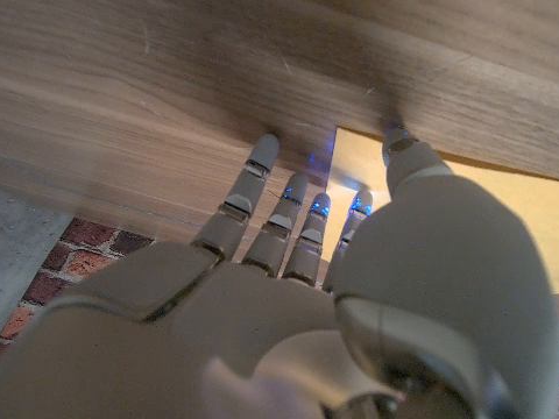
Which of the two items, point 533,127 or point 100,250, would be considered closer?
point 533,127

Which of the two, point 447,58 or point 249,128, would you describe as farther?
point 249,128

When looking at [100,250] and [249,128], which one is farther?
[100,250]

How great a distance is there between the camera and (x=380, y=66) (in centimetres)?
10.4

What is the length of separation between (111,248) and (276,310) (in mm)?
739

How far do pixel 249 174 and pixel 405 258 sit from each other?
0.096 m

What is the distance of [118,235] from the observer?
69.4 cm

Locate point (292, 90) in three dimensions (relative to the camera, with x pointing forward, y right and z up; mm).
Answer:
(131, 8, 54)

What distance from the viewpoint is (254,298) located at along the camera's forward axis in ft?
0.214

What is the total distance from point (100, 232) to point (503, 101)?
79.6cm

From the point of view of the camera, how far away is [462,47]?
8.5 cm

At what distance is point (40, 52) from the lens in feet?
0.559

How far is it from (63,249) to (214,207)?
0.553 metres

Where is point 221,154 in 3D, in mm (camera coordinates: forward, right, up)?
(209, -42, 39)

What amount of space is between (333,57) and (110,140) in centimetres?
21.7

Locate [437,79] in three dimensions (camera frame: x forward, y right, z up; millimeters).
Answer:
(99, 65, 49)

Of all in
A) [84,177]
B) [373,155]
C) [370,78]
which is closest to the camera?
[370,78]

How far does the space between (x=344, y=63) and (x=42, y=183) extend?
1.720 feet

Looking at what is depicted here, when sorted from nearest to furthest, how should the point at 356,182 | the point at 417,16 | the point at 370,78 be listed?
the point at 417,16 < the point at 370,78 < the point at 356,182

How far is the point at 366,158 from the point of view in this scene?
0.512 ft

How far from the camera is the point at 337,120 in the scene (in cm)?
13.8

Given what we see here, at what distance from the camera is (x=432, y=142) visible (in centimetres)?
12.8

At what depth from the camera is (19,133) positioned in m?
0.296
